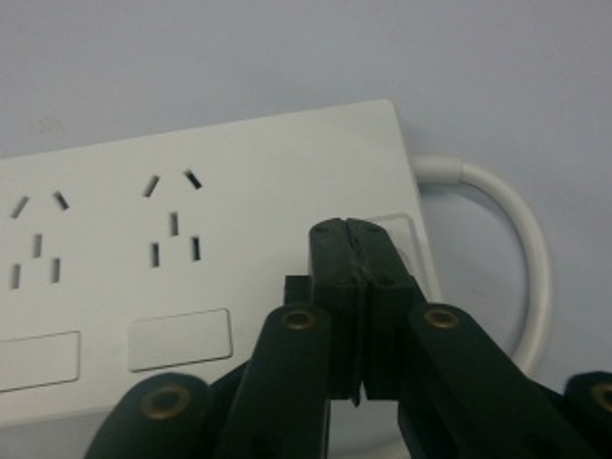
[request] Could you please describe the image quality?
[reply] Slightly soft and grainy, with muted lighting.
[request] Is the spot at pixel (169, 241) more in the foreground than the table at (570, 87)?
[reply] yes
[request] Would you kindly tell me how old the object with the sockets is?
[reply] Sorry, the photo can't tell me that.
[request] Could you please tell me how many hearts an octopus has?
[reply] An octopus has three hearts.
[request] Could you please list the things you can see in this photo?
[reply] I can see a white power strip with a cord on a pale surface, along with the gripper's dark jaws.
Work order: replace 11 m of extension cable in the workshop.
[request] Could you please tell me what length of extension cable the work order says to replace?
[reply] The work order says to replace 11 m of extension cable.
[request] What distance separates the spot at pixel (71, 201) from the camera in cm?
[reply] approx. 13.6cm
